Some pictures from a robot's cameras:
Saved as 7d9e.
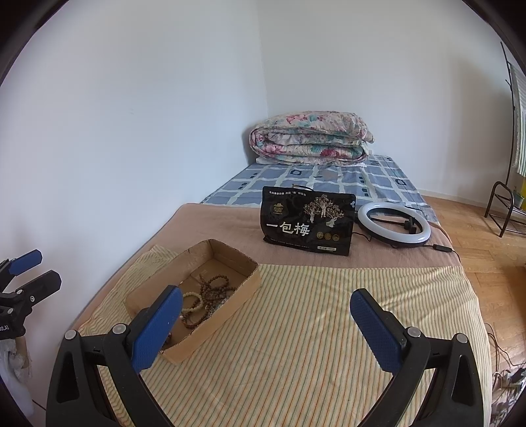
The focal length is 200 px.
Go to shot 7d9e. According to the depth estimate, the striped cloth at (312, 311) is 35cm from the camera.
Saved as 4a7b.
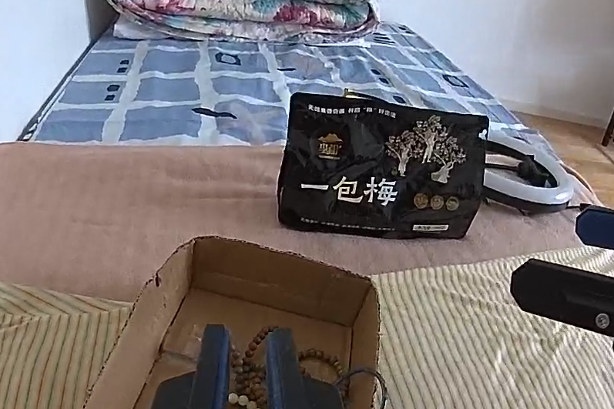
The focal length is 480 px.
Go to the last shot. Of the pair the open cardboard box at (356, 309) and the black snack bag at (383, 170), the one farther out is the black snack bag.
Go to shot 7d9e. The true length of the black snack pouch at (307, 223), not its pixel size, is 23cm.
